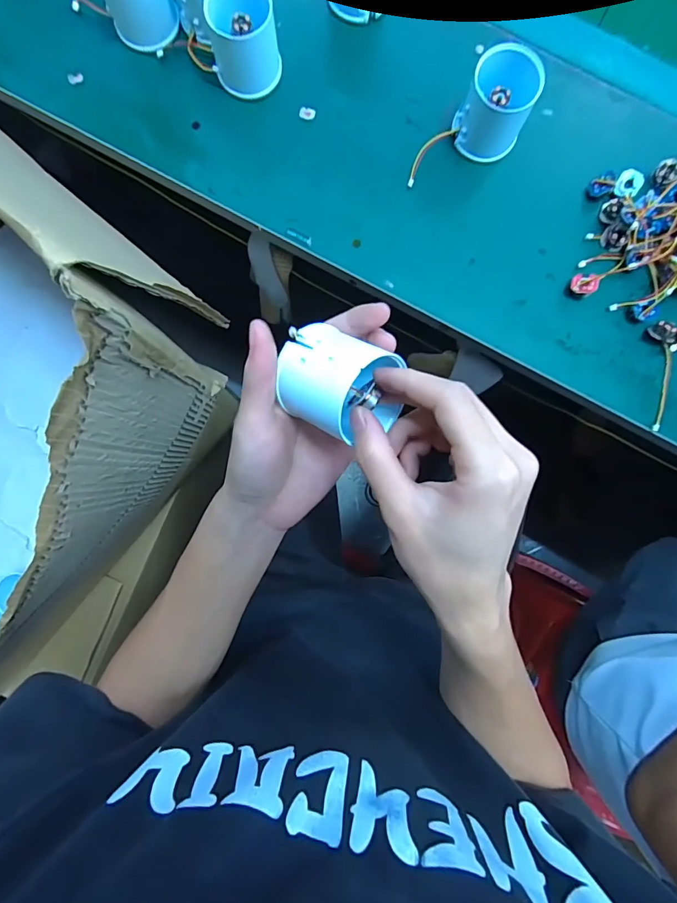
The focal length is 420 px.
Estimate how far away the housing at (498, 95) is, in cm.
34.4
